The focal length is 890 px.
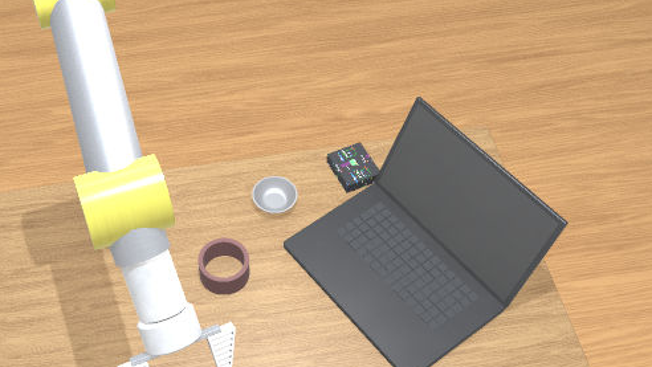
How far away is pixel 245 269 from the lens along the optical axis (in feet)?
5.234

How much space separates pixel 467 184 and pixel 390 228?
0.587 feet

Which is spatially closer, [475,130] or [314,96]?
[475,130]

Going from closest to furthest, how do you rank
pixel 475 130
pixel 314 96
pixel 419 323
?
1. pixel 419 323
2. pixel 475 130
3. pixel 314 96

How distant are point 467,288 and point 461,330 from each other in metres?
0.087

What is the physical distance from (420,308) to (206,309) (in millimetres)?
383

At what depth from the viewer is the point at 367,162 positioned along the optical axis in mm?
1784

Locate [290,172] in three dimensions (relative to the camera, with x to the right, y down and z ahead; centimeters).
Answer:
(-7.0, -2.1, 179.1)

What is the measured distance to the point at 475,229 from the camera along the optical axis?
1.628 metres

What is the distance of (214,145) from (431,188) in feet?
3.621

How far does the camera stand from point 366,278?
1642mm

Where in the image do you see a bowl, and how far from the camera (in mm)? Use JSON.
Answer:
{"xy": [274, 194], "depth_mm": 1753}

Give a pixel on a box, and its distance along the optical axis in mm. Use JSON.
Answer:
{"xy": [353, 167], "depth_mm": 1774}

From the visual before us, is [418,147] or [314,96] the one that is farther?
[314,96]

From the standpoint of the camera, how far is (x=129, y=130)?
1065 mm

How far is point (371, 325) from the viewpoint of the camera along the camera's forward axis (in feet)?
5.205

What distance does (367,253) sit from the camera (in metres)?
1.674

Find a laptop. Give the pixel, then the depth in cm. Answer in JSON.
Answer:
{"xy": [428, 244], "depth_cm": 169.5}

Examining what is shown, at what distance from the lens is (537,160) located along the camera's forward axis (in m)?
2.668

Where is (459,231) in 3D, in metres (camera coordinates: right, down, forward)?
(0.240, 0.086, 1.654)
